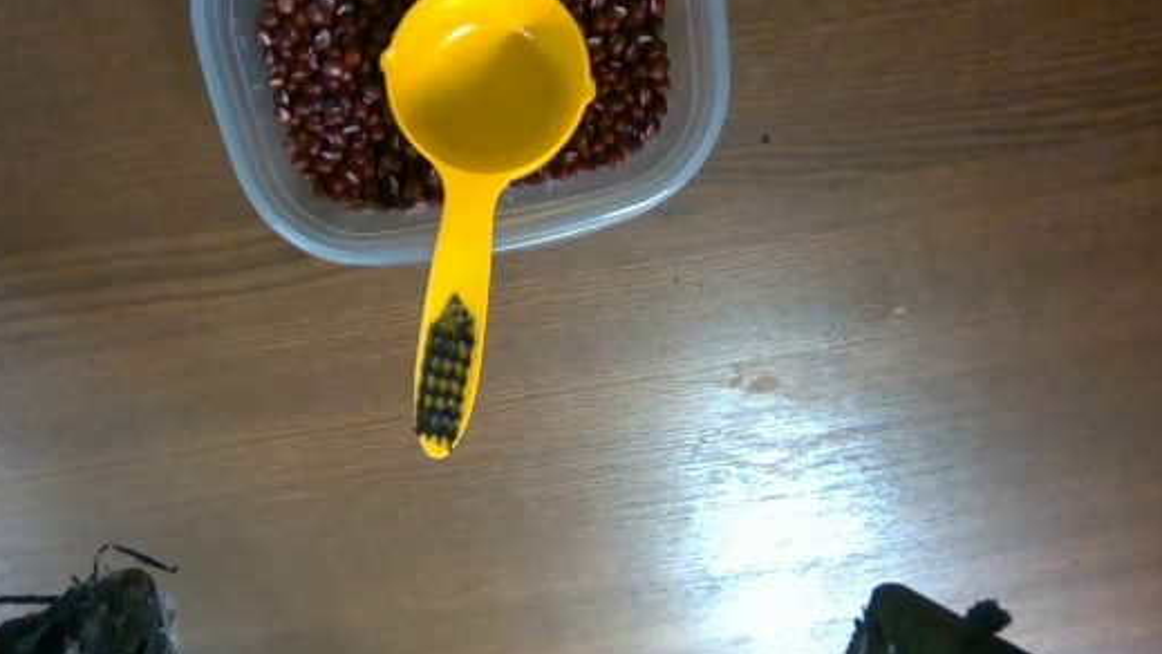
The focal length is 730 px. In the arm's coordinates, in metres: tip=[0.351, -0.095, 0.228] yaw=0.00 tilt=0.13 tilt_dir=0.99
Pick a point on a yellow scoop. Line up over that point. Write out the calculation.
Yellow scoop: pixel (464, 193)
Spot straight below the gripper: (487, 310)
Gap right in the picture ≈ -0.007 m
Gap up in the picture ≈ 0.037 m
Picture right, in the arm's axes = (cos(yaw), sin(yaw)) = (cos(0.00), sin(0.00)) = (1.000, 0.000)
Picture up, in the arm's axes = (-sin(yaw), cos(yaw)) = (0.000, 1.000)
Move = gap right · picture right + gap up · picture up = -0.007 · (1.000, 0.000) + 0.037 · (0.000, 1.000) = (-0.007, 0.037) m
Target = tip + move = (0.351, -0.095) + (-0.007, 0.037) = (0.344, -0.058) m
Distance to move = √((-0.007)² + 0.037²) = 0.038 m
Lined up to begin with (within 0.02 m)? 0.038 ≥ 0.02, so no
